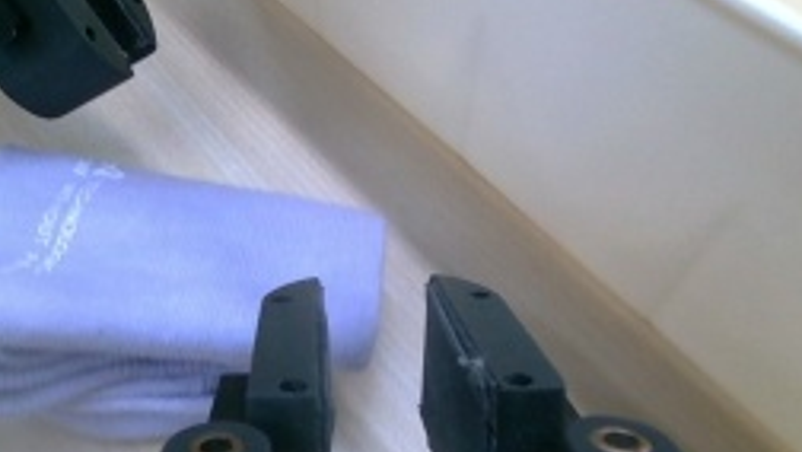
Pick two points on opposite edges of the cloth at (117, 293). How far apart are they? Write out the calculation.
Physical size: about 5.5 cm
Edges: (98, 435), (135, 170)
Apparent size = sqrt((135 - 98)^2 + (435 - 170)^2) = 268 px
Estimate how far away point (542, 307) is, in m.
0.152
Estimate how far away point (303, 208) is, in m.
0.144
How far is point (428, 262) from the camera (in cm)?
15.9
